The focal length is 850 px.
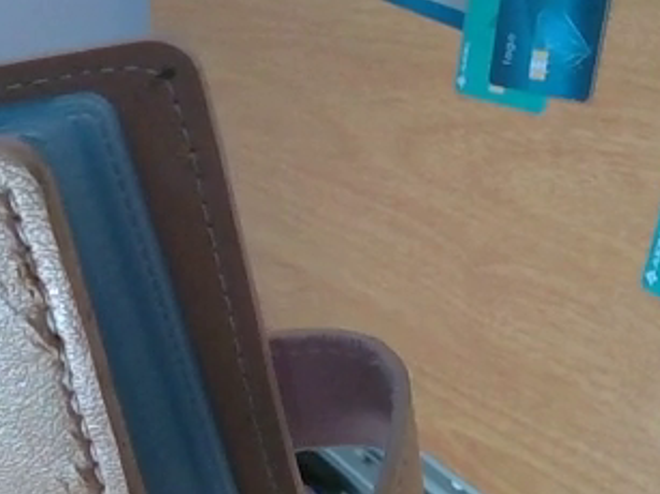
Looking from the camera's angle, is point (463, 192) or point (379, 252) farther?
point (379, 252)

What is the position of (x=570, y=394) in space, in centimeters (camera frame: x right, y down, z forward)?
(9.5, 5.9, 33.9)

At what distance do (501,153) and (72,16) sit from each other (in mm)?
497

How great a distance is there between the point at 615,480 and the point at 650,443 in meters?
0.024

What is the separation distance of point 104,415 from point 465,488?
346 mm

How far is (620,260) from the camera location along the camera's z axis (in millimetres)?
316

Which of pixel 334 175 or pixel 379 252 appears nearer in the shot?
pixel 379 252

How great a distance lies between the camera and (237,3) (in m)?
0.559

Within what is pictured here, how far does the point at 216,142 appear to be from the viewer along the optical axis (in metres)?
0.090

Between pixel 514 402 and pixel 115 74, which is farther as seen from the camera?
pixel 514 402

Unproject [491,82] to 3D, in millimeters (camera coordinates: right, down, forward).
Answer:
(67, -68, 366)

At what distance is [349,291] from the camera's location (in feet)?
1.549

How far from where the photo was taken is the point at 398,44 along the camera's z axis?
419 millimetres

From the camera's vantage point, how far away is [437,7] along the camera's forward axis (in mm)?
392

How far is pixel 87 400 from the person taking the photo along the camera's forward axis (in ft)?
0.261

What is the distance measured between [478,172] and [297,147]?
6.19 inches

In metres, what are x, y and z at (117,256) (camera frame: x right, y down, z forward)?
(-0.023, 0.001, 0.089)

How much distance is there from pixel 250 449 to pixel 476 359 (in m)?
0.290

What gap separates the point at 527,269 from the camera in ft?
1.164

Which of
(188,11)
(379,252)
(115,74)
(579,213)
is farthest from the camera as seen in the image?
(188,11)

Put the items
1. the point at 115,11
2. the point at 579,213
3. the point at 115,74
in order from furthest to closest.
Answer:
1. the point at 115,11
2. the point at 579,213
3. the point at 115,74

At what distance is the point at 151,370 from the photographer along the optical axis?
0.095 m
